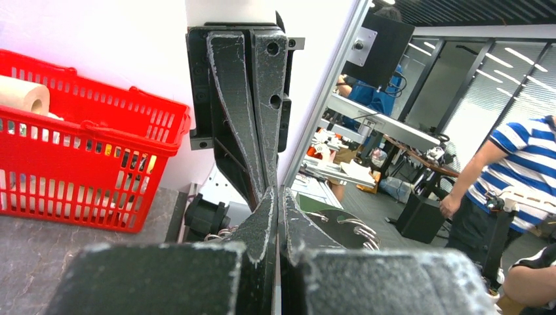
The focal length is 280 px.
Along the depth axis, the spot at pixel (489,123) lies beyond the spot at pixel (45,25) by 3.41 m.
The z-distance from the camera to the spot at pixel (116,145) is 0.50 m.
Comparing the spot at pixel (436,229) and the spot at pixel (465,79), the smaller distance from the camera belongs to the spot at pixel (436,229).
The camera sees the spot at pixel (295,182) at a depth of 1.22 m.
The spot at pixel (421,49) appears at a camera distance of 5.19 m.
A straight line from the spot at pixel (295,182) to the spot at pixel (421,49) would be 5.15 m long.
